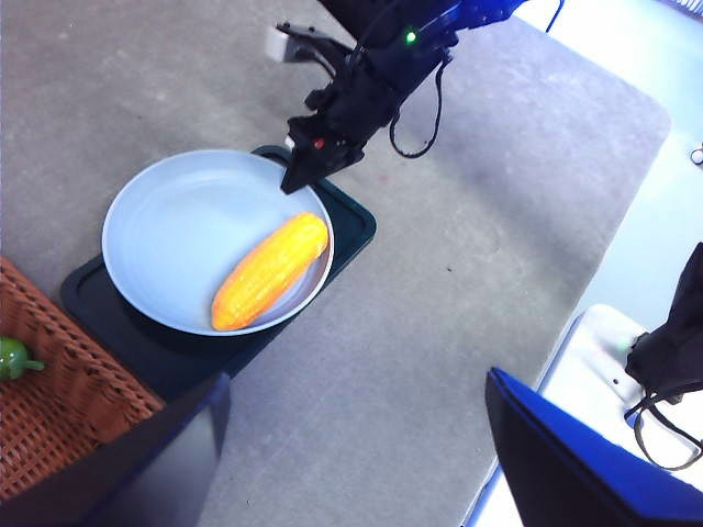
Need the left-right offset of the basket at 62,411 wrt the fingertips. I'd say 8.7 inches left.
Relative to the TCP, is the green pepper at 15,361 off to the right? nope
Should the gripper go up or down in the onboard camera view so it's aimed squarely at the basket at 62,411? The gripper should go down.
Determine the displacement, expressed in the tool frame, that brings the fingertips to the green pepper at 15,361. Move 9.6 inches left, 4.6 inches down and 7.9 inches forward.
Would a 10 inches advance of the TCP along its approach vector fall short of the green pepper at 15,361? nope
